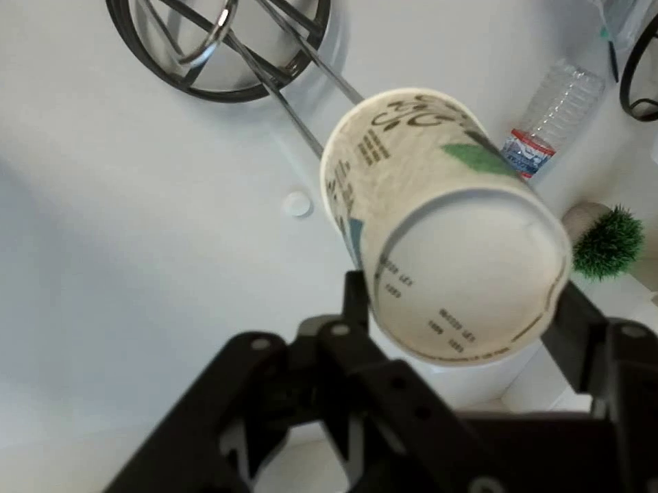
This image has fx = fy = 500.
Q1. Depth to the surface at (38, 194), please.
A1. ~45.3 centimetres.

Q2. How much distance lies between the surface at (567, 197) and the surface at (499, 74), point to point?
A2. ~30.4 centimetres.

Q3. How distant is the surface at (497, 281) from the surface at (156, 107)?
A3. ~37.3 centimetres.

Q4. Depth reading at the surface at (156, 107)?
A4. ~44.0 centimetres.

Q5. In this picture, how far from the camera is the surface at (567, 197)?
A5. ~77.0 centimetres.

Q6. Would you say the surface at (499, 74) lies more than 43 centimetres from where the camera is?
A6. Yes.

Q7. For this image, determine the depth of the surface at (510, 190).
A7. ~14.0 centimetres.

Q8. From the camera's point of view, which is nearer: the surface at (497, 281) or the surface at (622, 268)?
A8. The surface at (497, 281).

